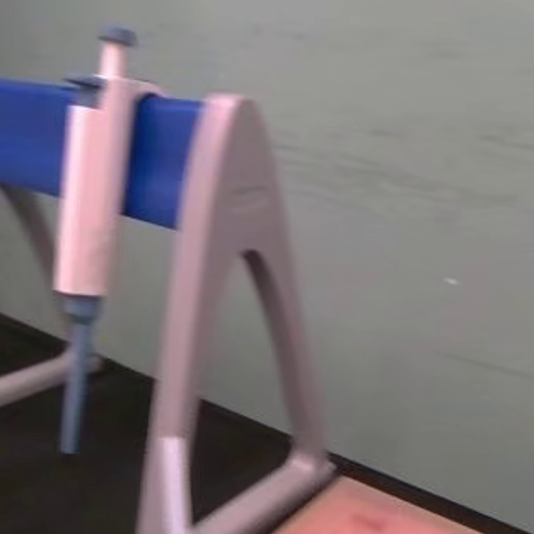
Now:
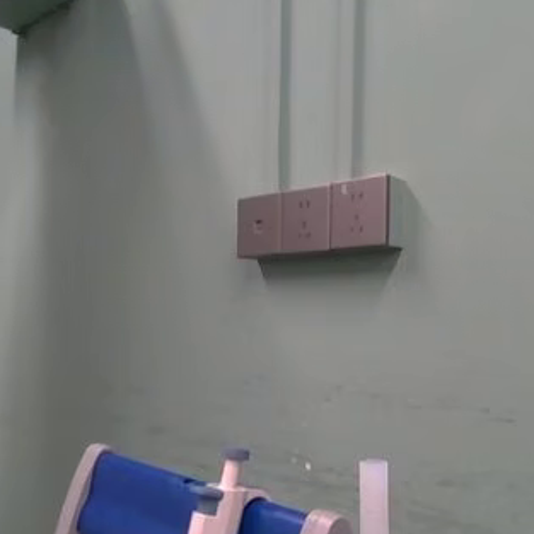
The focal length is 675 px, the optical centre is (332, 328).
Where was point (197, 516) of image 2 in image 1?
[76, 109]
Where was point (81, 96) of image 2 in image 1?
out of view
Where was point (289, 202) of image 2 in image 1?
out of view
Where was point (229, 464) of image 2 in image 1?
[111, 49]
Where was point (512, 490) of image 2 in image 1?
[448, 133]
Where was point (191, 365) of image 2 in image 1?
[87, 19]
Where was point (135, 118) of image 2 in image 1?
out of view
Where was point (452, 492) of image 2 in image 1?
[384, 141]
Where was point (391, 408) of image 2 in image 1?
[317, 50]
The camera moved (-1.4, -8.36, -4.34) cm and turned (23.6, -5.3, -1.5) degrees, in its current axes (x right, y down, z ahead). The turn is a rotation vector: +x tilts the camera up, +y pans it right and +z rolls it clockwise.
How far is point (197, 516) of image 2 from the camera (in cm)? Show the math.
Same point in image 1: (76, 109)
Lens distortion: small
With the camera's turn undone = (76, 109) rotated by (-23.6, 5.3, 1.5) degrees = (157, 391)
Parallax in y = 391 - 516 = -125 px
Pixels from centre = 391 - 328 = 63 px
Depth = (focal length * move down - pixels from centre * move ahead) / parallax = (675 * (-8.36) - 63 * (-4.34)) / (-125) = (-5643 - (-273.42)) / (-125) = -5369.58 / (-125) = 43.0 cm
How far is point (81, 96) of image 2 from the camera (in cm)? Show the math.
Same point in image 1: out of view, so can't triangulate
Depth by eye: about 131.8 cm
